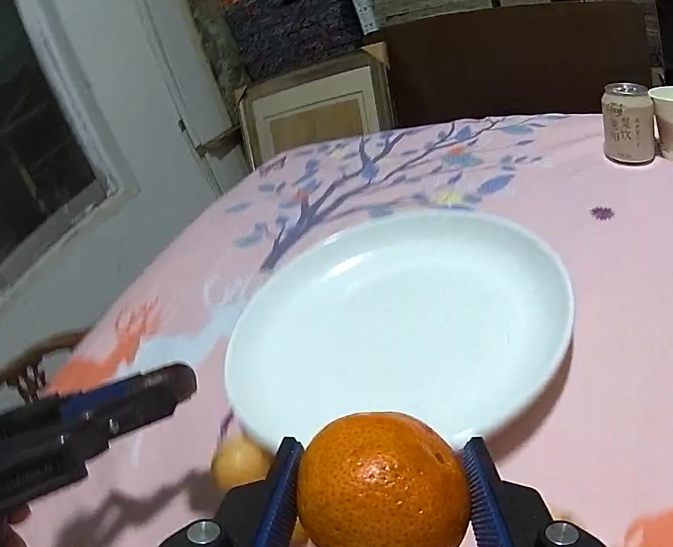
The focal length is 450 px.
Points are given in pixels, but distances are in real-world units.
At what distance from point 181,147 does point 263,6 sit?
64.6 cm

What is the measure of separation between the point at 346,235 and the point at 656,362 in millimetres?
286

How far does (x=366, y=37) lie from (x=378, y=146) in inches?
35.31

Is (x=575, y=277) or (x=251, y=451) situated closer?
(x=251, y=451)

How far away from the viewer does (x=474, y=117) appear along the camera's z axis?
52.14 inches

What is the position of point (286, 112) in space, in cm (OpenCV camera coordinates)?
(-19.6, -60.8, 159.5)

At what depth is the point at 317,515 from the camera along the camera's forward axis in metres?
0.093

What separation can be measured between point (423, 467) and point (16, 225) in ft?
5.096

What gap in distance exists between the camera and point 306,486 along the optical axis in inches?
3.86

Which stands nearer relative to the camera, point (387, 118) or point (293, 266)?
point (293, 266)

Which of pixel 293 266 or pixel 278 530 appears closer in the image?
pixel 278 530

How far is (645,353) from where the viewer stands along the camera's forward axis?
0.776 feet

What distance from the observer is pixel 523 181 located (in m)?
0.471

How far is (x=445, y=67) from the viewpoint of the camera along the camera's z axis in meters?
1.285

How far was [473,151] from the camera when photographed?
574 mm

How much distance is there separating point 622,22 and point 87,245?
5.814 feet

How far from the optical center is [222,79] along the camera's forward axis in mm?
1679

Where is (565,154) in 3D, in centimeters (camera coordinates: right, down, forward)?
(28.0, -15.8, 49.2)

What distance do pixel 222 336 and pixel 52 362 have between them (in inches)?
31.59

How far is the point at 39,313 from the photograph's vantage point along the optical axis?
3.847 ft

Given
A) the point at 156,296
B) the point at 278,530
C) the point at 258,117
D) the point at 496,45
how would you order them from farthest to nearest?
the point at 258,117, the point at 496,45, the point at 156,296, the point at 278,530

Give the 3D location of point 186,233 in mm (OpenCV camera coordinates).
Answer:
(-233, -66, 666)

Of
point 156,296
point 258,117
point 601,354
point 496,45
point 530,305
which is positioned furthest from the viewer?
point 258,117
